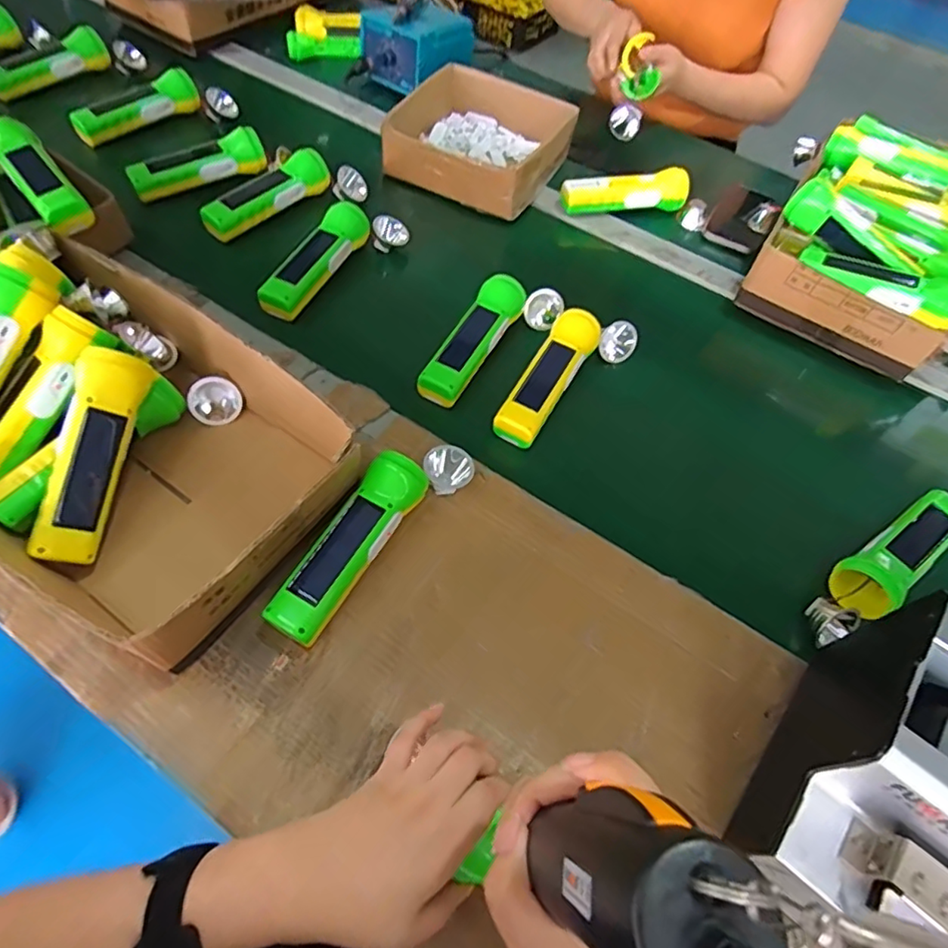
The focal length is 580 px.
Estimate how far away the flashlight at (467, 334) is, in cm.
60.6
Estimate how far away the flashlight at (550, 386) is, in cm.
58.8
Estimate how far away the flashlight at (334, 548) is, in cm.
46.8
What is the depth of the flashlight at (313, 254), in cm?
64.8
